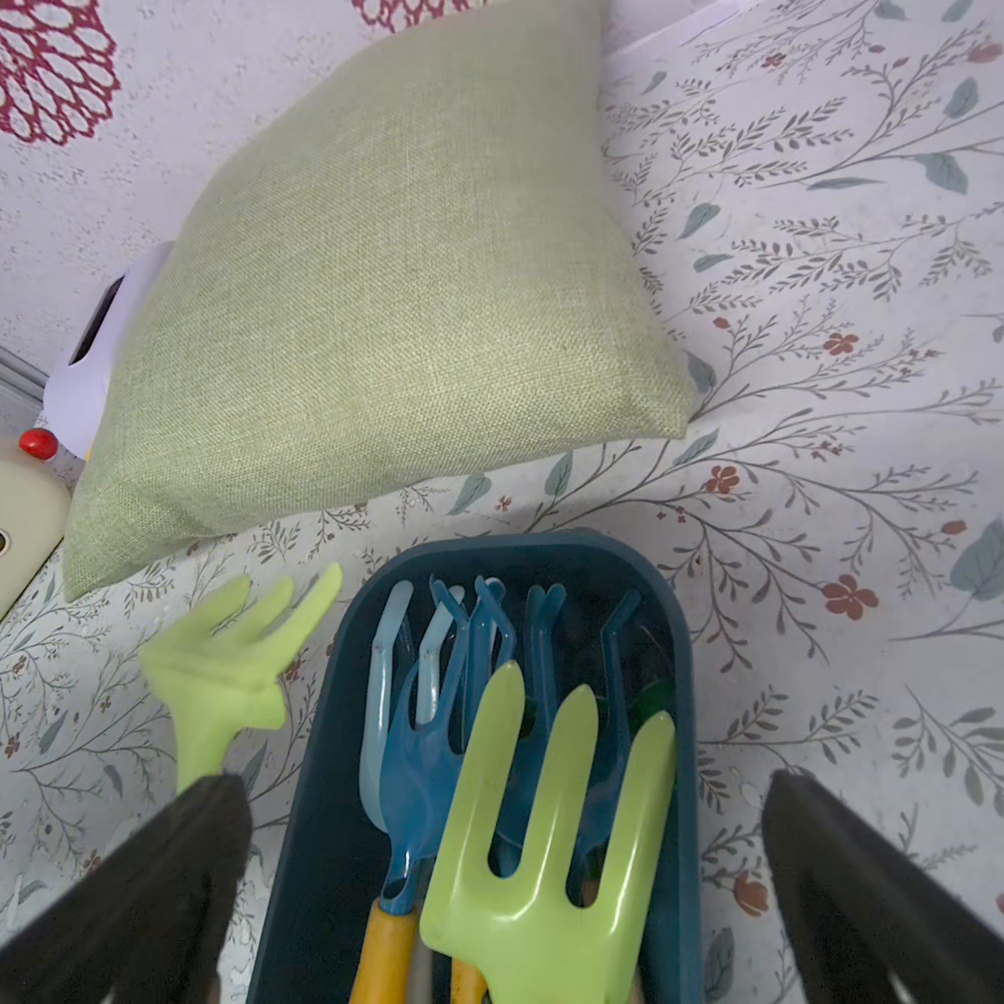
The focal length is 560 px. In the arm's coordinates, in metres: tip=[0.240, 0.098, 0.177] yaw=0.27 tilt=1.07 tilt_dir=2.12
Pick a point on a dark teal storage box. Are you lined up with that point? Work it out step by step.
Dark teal storage box: at (335, 848)
Where the gripper would land if lowered straight down: (668, 833)
Gap right in the image: about -0.147 m
Gap up in the image: about -0.005 m
Image right, in the arm's axes = (cos(yaw), sin(yaw)) = (cos(0.27), sin(0.27)) = (0.964, 0.267)
Image up, in the arm's axes = (-sin(yaw), cos(yaw)) = (-0.267, 0.964)
Move = gap right * image right + gap up * image up = -0.147 * (0.964, 0.267) + (-0.005) * (-0.267, 0.964) = (-0.140, -0.044) m
Target = tip + move = (0.240, 0.098) + (-0.140, -0.044) = (0.100, 0.054) m
Distance to move = sqrt((-0.140)^2 + (-0.044)^2) = 0.147 m
Lined up (within 0.02 m)? 0.147 >= 0.02, so no
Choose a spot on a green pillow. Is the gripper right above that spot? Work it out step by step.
Green pillow: at (396, 322)
Where the gripper would land if lowered straight down: (668, 833)
Gap right in the image: about -0.089 m
Gap up in the image: about 0.201 m
Image right, in the arm's axes = (cos(yaw), sin(yaw)) = (cos(0.27), sin(0.27)) = (0.964, 0.267)
Image up, in the arm's axes = (-sin(yaw), cos(yaw)) = (-0.267, 0.964)
Move = gap right * image right + gap up * image up = -0.089 * (0.964, 0.267) + 0.201 * (-0.267, 0.964) = (-0.139, 0.170) m
Target = tip + move = (0.240, 0.098) + (-0.139, 0.170) = (0.101, 0.268) m
Distance to move = sqrt((-0.139)^2 + 0.170^2) = 0.220 m
Lined up (within 0.02 m)? 0.220 >= 0.02, so no
